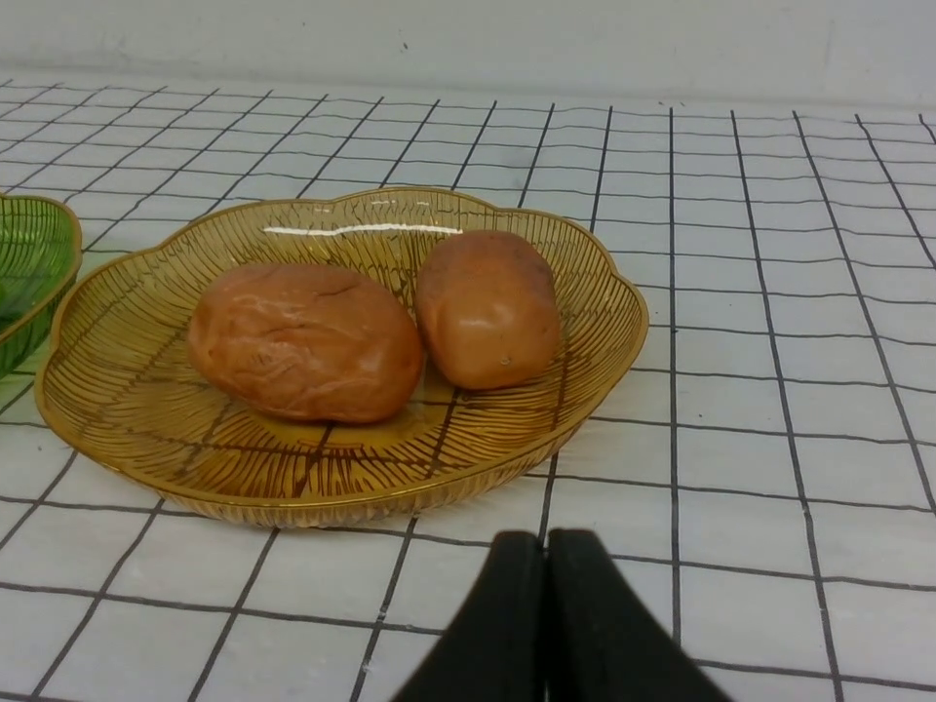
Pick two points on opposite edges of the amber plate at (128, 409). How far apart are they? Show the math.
Real span ≈ 24.1 cm
Edge pixels: (35, 393), (649, 323)
Span in pixels = √((649 - 35)² + (393 - 323)²) = 618 px
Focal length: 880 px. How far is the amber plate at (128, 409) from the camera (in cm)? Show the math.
Distance from the camera = focal length · real span / span in pixels = 880 · 24.1 / 618 = 34.3 cm
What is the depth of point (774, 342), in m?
0.43
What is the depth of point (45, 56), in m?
0.78
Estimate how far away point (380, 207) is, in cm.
46.5
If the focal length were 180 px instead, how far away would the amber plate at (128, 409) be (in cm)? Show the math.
Distance from the camera = focal length · real span / span in pixels = 180 · 24.1 / 618 = 7.0 cm
